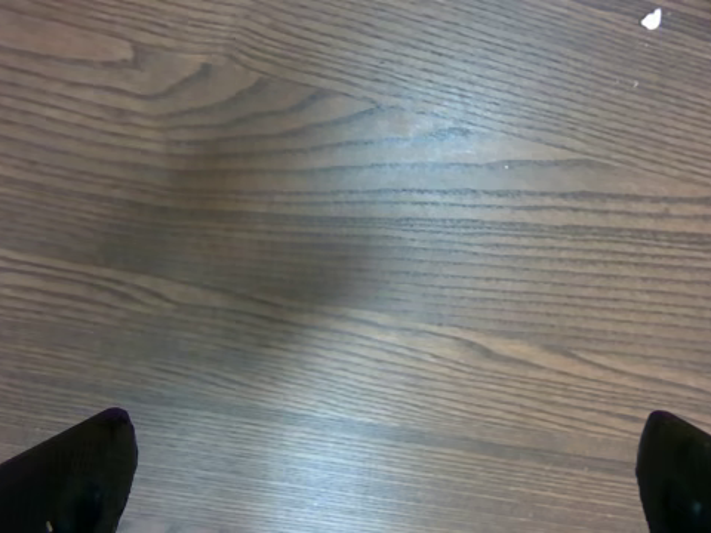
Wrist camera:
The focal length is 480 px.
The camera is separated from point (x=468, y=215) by 29 cm.
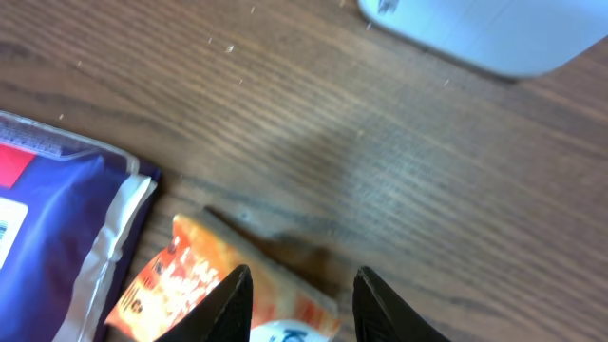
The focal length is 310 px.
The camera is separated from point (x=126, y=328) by 11 cm.
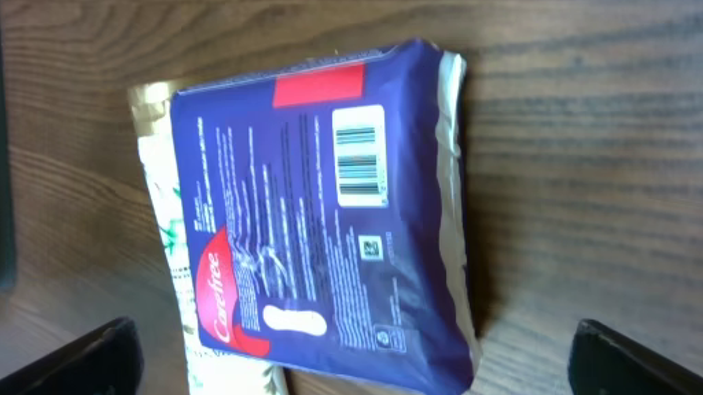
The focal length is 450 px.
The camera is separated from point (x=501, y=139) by 18 cm.
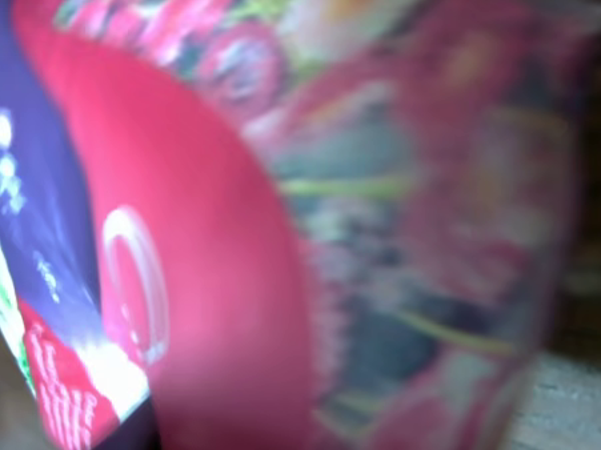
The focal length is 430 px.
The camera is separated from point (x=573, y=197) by 8 cm.
